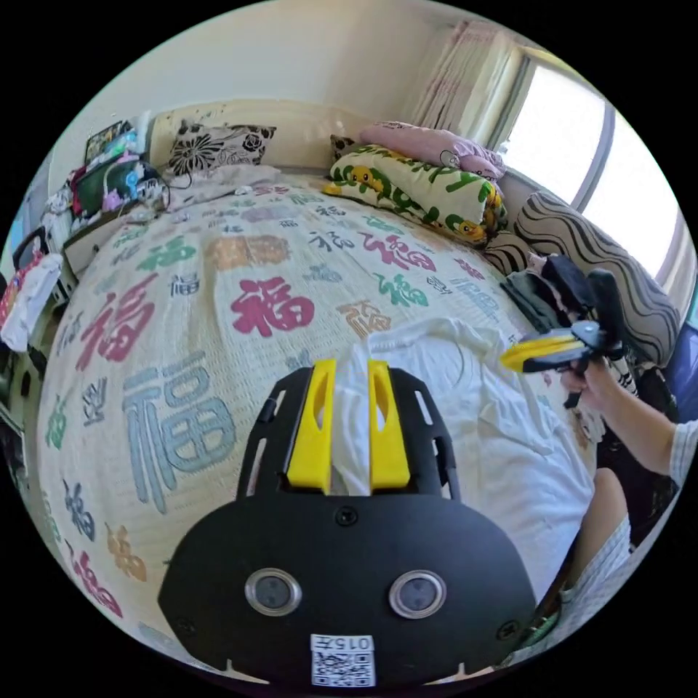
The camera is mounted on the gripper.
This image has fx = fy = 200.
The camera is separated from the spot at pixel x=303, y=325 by 25 centimetres.
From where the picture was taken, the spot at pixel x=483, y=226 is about 73 centimetres away.
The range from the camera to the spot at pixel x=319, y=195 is 66 centimetres.
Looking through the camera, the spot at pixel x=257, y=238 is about 37 centimetres away.
